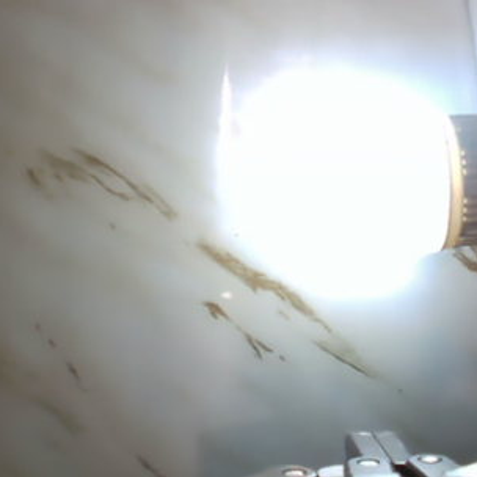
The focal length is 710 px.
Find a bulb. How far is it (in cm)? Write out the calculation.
Position in the image: (338, 146)
Edges: (338, 69), (338, 297)
Size in pixels = 297 − 69 = 228 px
True size ≈ 10.8 cm
Depth = focal length × true size / size in pixels = 710 × 10.8 / 228 = 33.6 cm
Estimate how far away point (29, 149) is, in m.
0.342
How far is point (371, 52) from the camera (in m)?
0.333
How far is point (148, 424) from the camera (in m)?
0.350
